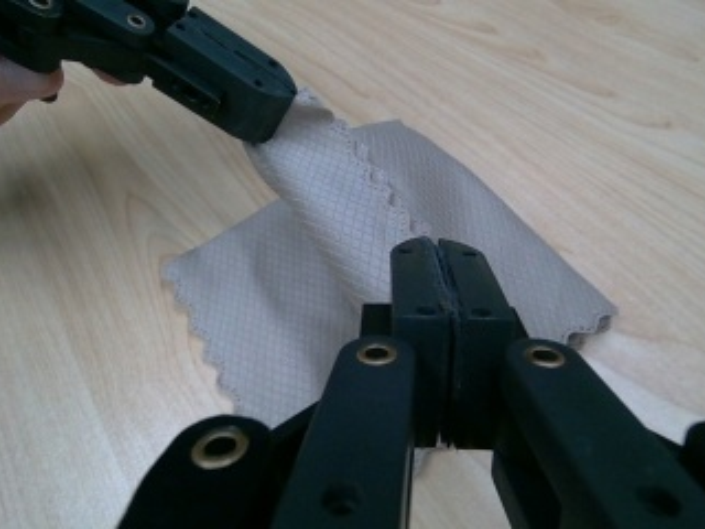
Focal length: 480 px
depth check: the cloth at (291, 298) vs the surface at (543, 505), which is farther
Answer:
That's the cloth at (291, 298).
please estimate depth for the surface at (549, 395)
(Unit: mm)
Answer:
It's 60 mm away.
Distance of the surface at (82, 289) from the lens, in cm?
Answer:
Its depth is about 20.8 cm.
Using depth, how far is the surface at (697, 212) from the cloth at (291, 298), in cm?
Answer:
17.2 cm
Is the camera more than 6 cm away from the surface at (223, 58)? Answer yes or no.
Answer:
Yes
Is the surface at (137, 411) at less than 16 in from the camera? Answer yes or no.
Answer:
Yes
